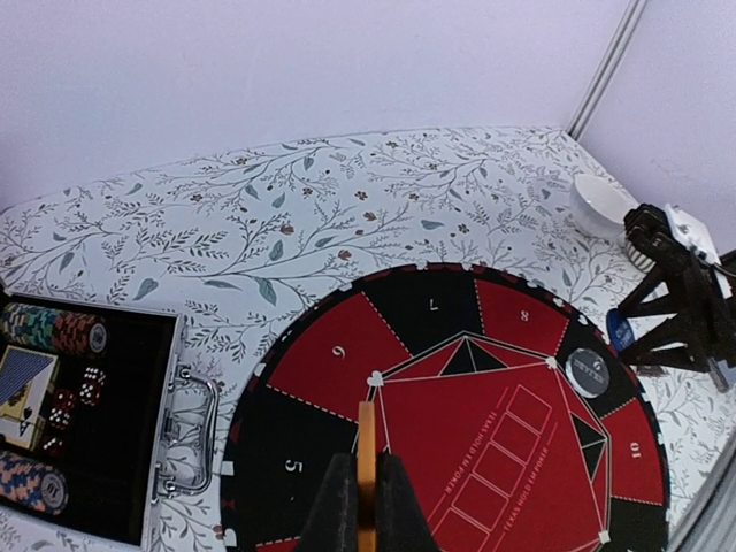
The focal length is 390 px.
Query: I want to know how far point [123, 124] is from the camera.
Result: Roughly 16.0 inches.
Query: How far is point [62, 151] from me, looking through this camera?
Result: 15.0 inches.
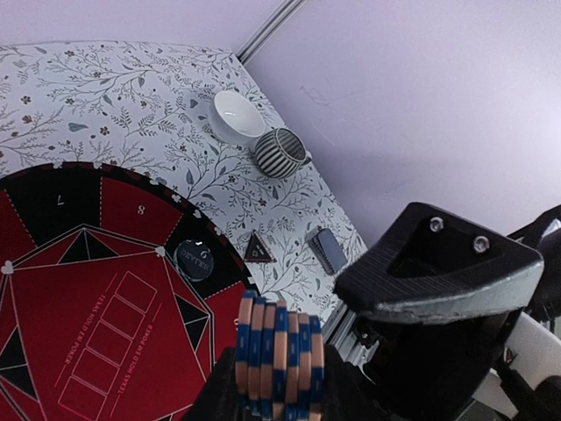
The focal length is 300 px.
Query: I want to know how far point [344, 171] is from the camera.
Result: Roughly 31.9 inches.
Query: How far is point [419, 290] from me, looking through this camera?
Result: 2.7 inches.
